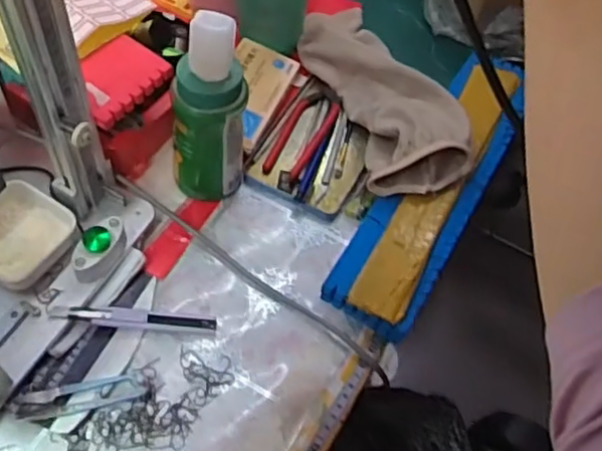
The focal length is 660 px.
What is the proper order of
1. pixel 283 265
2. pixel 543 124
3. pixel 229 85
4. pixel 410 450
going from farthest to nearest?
pixel 410 450 > pixel 283 265 > pixel 229 85 > pixel 543 124

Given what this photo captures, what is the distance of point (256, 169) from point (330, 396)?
0.225 m

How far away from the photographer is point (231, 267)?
587mm

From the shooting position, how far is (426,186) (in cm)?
59.4

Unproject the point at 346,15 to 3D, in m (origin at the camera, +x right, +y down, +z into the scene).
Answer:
(0.050, -0.236, 0.731)

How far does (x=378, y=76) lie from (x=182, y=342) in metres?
0.324

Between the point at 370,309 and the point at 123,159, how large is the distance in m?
0.268

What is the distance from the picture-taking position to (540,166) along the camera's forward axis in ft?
0.775

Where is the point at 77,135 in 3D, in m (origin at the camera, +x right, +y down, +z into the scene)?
(-0.164, -0.066, 0.469)

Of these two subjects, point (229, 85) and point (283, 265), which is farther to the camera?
point (283, 265)

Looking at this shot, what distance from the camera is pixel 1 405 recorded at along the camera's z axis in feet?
1.632

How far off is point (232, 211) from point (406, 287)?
0.175 metres

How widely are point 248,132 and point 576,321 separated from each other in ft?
1.514

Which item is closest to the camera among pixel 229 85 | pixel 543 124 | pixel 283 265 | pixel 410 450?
pixel 543 124

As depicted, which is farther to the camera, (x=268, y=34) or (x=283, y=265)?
(x=268, y=34)

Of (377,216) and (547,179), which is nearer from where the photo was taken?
(547,179)

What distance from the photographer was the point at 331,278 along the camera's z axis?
570mm

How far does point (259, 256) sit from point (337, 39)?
0.836 feet

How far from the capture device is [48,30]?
413mm

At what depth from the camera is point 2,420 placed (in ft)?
1.643

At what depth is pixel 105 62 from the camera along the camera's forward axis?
1.735ft

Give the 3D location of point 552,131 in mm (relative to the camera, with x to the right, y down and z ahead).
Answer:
(85, -33, 230)

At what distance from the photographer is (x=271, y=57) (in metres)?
0.687
